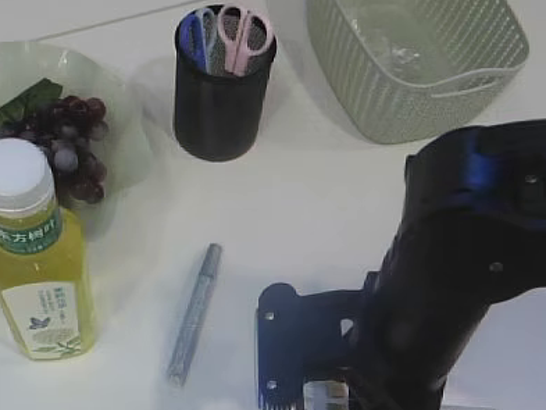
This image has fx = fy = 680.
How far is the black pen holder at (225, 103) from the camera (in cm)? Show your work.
Actual size ≈ 7.5 cm
Edges: (176, 82), (268, 84)
Size in pixels = sqrt((268 - 176)^2 + (84 - 82)^2) = 92 px
Distance from the camera = focal length * actual size / size in pixels = 680 * 7.5 / 92 = 55.4 cm
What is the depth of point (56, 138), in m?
0.541
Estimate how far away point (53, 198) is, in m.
0.383
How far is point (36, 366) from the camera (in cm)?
52.4
